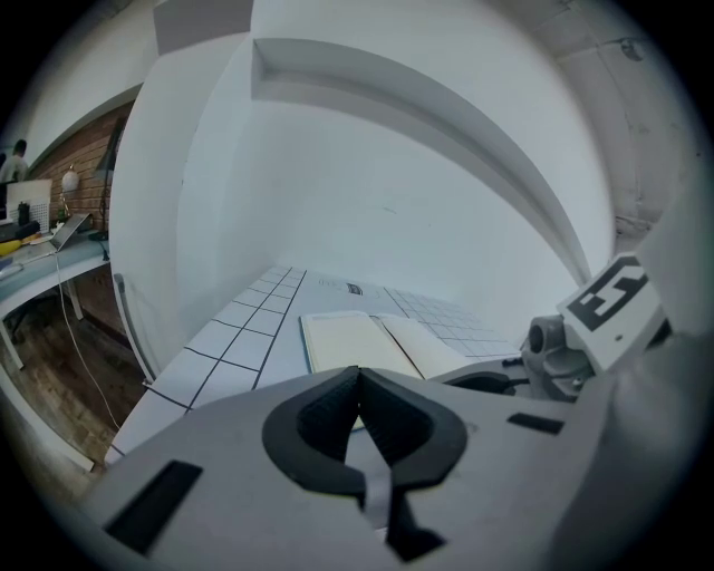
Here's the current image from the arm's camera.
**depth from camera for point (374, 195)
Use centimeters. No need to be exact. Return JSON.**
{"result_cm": 54}

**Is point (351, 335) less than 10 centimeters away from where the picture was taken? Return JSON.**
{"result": false}

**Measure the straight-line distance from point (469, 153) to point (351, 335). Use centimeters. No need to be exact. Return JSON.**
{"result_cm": 84}

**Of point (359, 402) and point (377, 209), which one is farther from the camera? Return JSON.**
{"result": "point (377, 209)"}

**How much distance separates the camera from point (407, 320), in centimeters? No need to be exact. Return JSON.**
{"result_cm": 39}

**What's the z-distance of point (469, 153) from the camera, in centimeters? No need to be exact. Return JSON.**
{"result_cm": 52}

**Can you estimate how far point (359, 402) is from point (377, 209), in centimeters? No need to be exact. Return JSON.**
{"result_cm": 57}

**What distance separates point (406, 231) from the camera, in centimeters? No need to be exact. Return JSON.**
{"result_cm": 60}

